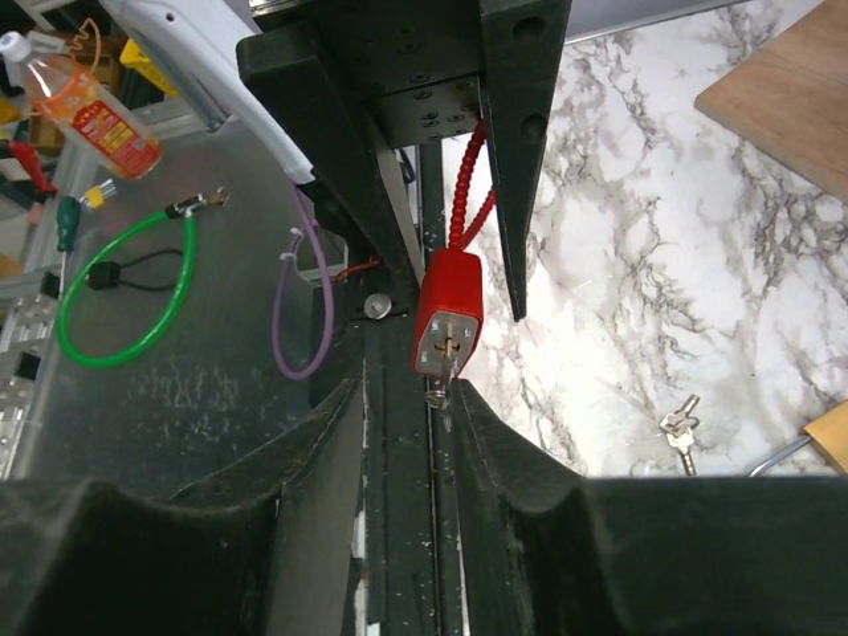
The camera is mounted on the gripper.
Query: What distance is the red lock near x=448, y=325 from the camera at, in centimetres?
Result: 16.1
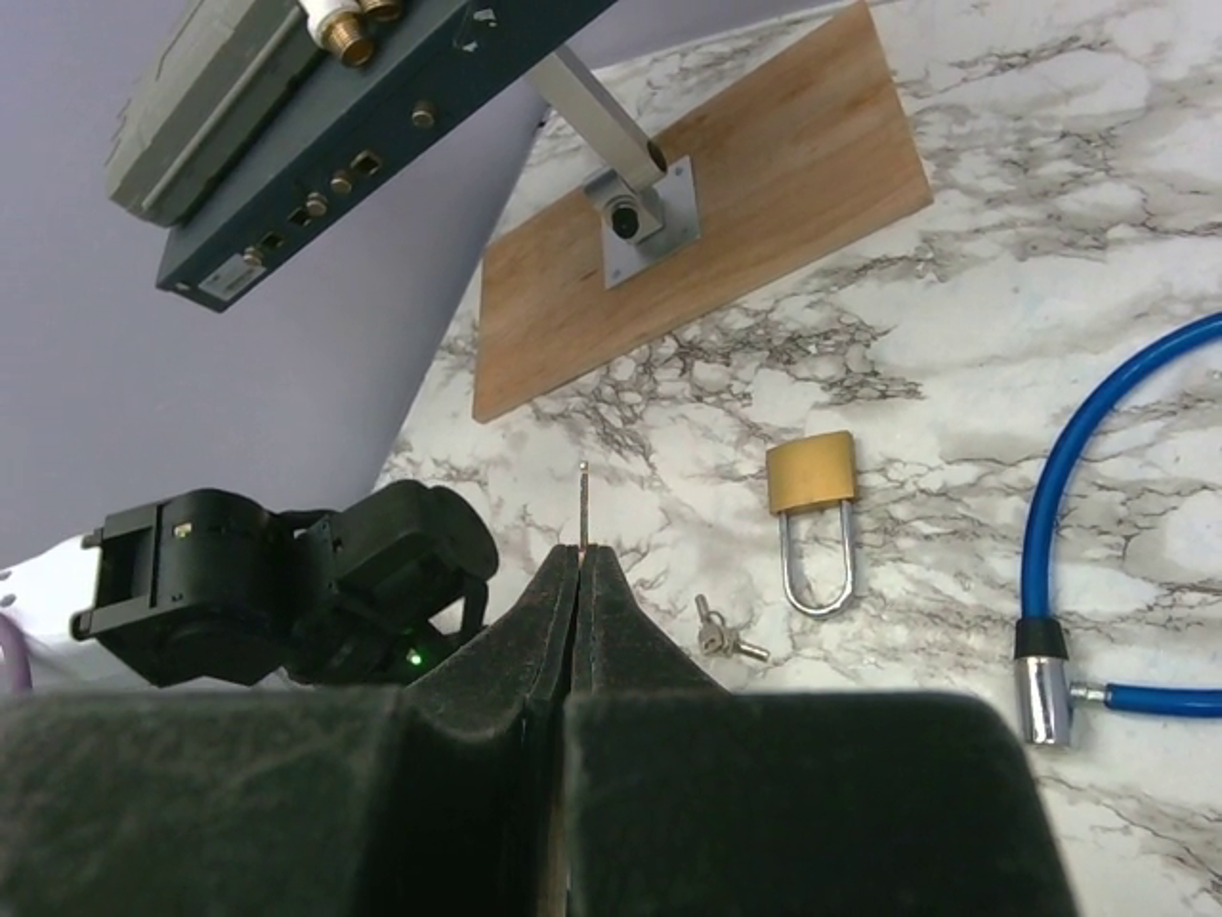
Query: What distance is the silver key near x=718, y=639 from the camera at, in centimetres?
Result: 48.4
